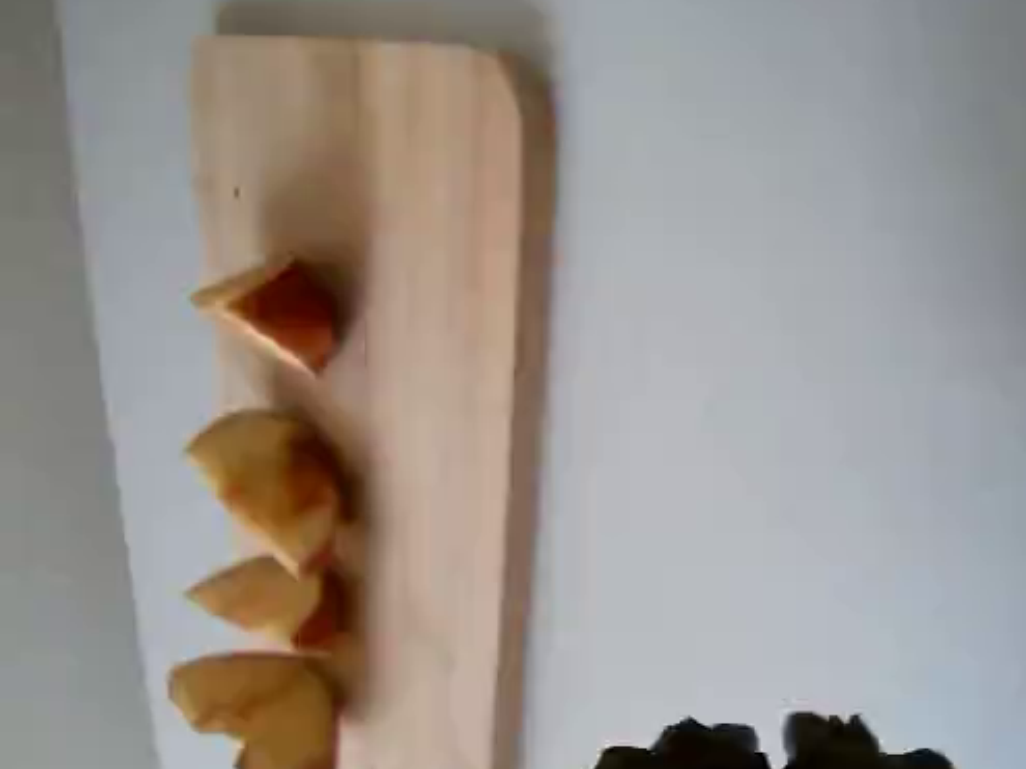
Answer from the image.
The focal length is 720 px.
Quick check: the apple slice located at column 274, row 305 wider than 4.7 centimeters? no
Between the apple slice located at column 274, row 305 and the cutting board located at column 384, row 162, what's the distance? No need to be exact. Looks like 5 centimeters.
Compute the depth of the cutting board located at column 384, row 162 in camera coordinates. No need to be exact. Close to 16 centimeters.
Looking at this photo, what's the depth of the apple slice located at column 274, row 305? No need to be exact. That's 18 centimeters.
